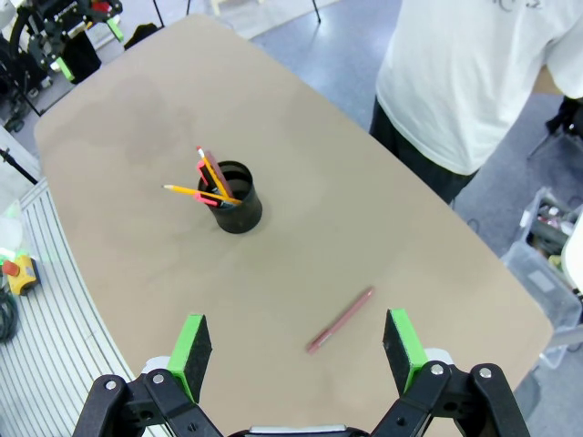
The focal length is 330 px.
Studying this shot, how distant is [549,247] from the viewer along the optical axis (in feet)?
4.051

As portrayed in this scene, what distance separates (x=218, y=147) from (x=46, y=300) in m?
0.589

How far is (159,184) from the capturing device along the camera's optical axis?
59.7cm

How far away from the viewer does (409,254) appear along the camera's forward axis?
1.694 ft

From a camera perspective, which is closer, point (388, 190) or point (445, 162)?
point (388, 190)

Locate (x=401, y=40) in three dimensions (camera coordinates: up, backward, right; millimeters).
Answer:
(361, -543, 212)

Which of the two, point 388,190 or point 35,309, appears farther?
point 35,309

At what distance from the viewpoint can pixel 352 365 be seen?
18.07 inches

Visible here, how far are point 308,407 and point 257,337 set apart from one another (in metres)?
0.133

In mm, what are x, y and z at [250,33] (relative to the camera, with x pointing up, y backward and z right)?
(1438, -2144, -298)

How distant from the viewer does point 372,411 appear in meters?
0.429

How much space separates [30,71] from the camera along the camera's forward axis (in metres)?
1.891

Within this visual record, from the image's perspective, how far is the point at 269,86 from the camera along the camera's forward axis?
26.49 inches

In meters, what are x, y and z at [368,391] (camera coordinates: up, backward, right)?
(-0.244, -0.441, 0.114)

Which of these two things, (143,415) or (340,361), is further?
(340,361)

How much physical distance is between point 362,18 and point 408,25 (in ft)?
6.848

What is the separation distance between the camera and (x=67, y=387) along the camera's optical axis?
1.903 ft

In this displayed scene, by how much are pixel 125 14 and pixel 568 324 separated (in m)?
4.005

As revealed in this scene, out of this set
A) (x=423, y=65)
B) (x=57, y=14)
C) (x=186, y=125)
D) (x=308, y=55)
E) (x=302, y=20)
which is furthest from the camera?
(x=302, y=20)

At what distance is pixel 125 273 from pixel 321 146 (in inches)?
16.82

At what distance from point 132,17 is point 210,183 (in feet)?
9.507

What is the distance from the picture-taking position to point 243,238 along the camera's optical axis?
546 mm

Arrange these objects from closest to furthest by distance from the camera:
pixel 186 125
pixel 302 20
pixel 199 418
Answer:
pixel 199 418, pixel 186 125, pixel 302 20
